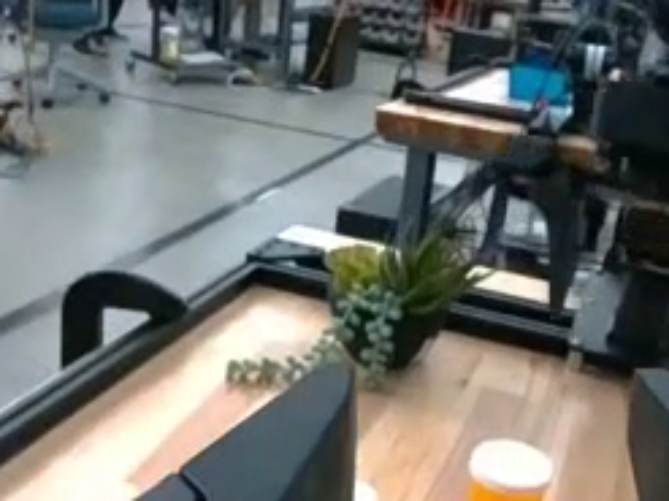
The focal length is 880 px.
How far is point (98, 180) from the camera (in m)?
4.069
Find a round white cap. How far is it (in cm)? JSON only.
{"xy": [507, 467], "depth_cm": 49.5}
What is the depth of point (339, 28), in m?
5.660
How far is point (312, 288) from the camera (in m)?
0.849
